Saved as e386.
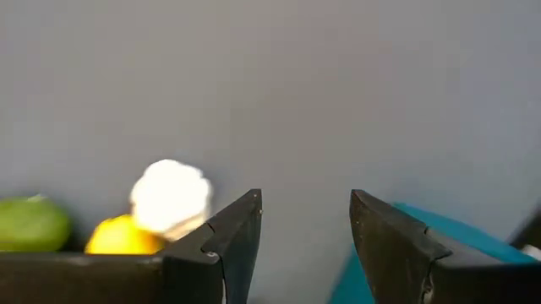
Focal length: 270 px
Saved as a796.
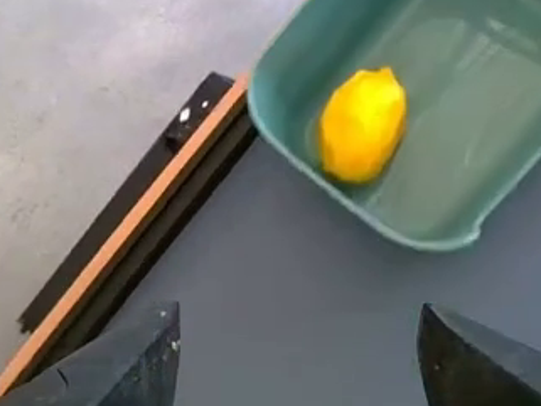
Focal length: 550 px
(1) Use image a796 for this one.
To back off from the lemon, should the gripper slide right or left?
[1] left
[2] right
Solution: [1] left
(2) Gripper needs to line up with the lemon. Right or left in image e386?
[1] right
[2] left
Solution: [2] left
